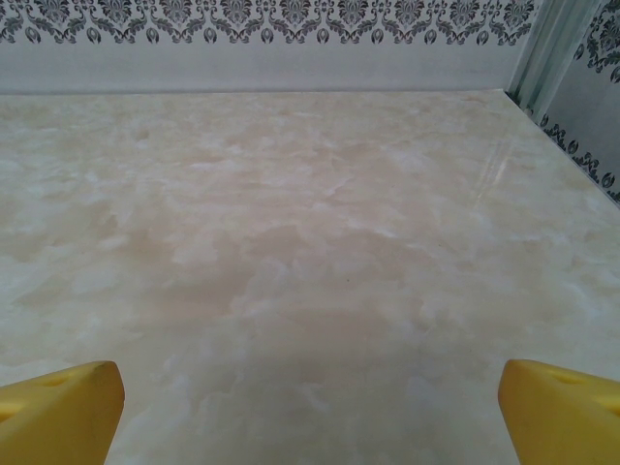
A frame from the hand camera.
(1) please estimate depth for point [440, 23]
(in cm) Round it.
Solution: Depth: 41 cm.
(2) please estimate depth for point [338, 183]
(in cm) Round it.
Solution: Depth: 29 cm.
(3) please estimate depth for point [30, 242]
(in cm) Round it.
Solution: Depth: 24 cm.
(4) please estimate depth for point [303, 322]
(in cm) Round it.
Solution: Depth: 20 cm.
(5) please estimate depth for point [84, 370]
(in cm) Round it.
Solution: Depth: 8 cm.
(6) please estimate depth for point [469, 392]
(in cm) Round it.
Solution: Depth: 18 cm.
